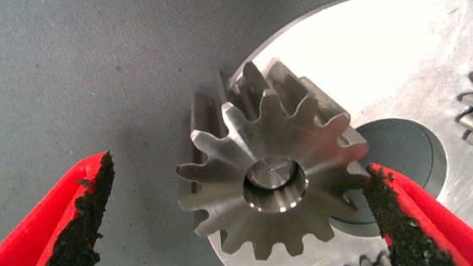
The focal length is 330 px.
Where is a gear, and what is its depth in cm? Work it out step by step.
Location: (275, 179)
Opposite edges: (222, 243), (327, 96)
Size in the image = sqrt((327 - 222)^2 + (243 - 96)^2) = 181 px
Physical size ≈ 5.2 cm
Depth = focal length * physical size / size in the image = 330 * 5.2 / 181 = 9.5 cm
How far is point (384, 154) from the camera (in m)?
0.130
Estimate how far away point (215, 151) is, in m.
0.085
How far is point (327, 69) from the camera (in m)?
0.113
